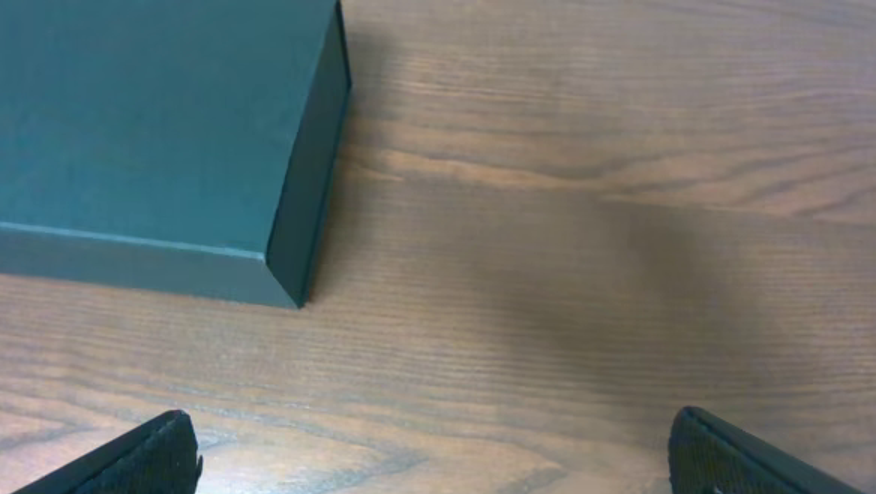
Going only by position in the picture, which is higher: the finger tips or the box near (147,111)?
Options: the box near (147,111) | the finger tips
the box near (147,111)
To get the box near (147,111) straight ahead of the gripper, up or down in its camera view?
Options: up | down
up
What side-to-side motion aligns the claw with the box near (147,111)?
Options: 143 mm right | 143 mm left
143 mm left
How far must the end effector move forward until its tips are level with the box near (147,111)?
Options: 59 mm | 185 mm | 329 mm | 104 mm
185 mm
